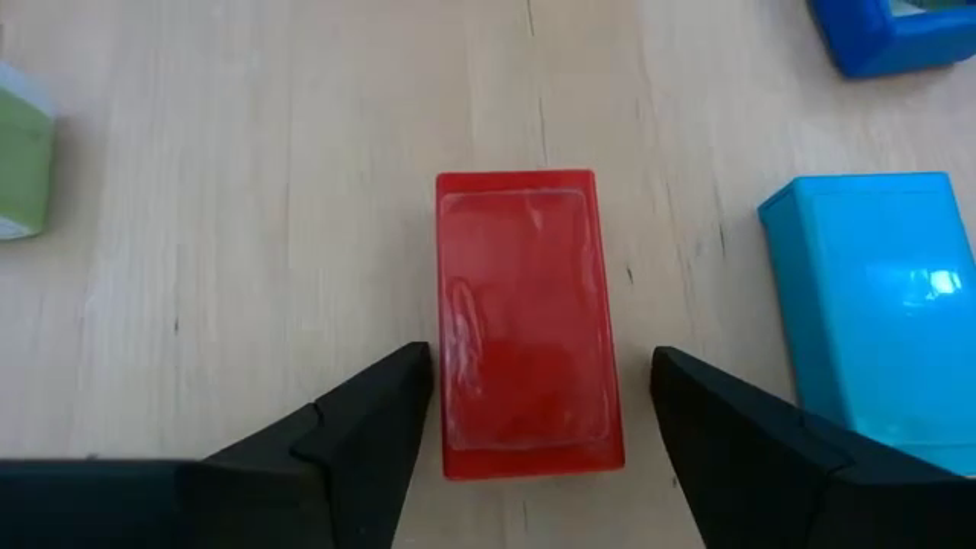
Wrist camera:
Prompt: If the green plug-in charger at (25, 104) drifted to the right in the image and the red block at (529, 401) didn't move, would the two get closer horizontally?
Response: yes

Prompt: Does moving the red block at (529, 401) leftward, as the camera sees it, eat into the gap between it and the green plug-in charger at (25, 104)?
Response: yes

